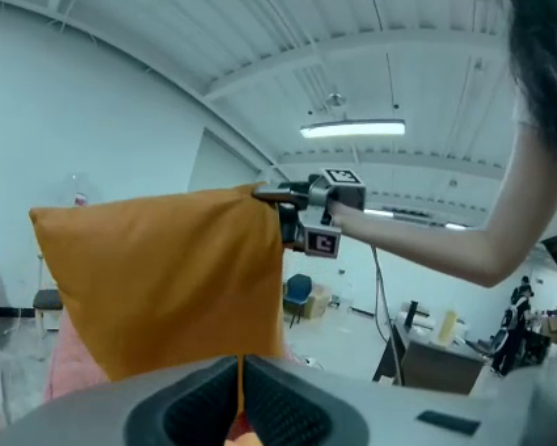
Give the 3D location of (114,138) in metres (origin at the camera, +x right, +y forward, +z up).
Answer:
(-1.500, 1.469, 0.895)

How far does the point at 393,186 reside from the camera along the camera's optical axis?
392.2 cm

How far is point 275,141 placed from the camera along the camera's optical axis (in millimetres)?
3377

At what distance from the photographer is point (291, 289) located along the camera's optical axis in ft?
10.53

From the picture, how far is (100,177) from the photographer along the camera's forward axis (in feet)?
4.53

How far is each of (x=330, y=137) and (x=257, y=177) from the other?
1.53 meters

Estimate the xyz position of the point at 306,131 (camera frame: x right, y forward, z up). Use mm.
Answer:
(354, 2414, 1113)

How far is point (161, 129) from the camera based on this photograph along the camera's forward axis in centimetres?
191.7

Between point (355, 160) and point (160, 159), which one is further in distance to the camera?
point (355, 160)

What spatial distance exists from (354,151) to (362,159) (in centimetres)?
36.2

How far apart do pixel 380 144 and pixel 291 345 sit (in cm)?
302.1

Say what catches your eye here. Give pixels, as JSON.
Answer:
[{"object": "big pillow", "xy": [165, 274]}]

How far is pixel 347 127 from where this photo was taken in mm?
2170

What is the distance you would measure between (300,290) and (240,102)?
293.3 cm

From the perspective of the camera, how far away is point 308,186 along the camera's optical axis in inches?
13.73

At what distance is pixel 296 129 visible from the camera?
2.96 metres

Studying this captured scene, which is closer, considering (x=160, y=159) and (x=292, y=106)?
(x=160, y=159)

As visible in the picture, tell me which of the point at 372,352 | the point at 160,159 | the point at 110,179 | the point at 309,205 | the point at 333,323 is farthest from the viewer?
the point at 333,323
